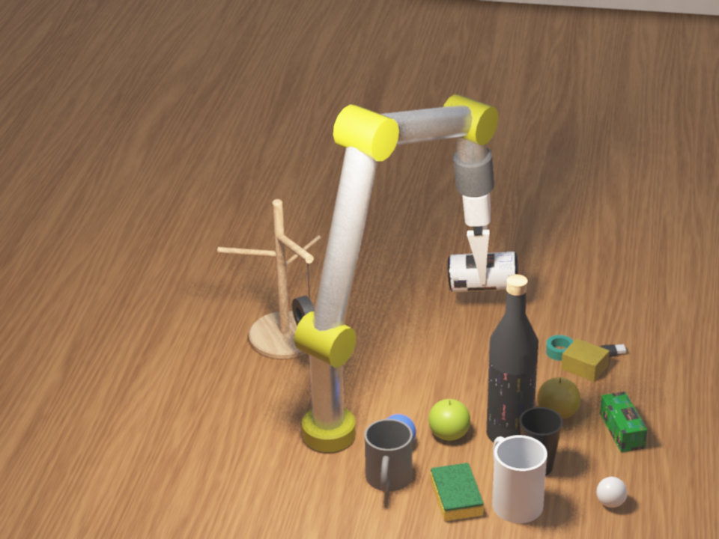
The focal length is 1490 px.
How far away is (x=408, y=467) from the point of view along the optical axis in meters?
2.31

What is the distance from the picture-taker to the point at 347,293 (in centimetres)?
226.8

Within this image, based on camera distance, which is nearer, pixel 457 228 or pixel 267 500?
pixel 267 500

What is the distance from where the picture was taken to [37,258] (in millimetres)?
2866

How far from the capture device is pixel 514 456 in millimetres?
2273

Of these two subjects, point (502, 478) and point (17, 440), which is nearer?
point (502, 478)

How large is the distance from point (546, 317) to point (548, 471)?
41.6cm

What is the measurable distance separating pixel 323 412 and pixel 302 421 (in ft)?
0.19

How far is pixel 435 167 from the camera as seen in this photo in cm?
311.7

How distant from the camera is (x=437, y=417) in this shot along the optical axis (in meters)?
2.38

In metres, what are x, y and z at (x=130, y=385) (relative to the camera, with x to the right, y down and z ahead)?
(-0.389, 0.198, 2.541)

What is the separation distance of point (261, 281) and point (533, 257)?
1.702 feet

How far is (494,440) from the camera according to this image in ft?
7.87

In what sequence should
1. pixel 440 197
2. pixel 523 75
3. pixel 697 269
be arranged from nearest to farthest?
pixel 697 269 → pixel 440 197 → pixel 523 75

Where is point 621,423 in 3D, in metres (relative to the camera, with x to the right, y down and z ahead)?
(0.416, 0.245, 2.374)

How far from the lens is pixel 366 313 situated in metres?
2.70

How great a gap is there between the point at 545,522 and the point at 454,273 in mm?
537
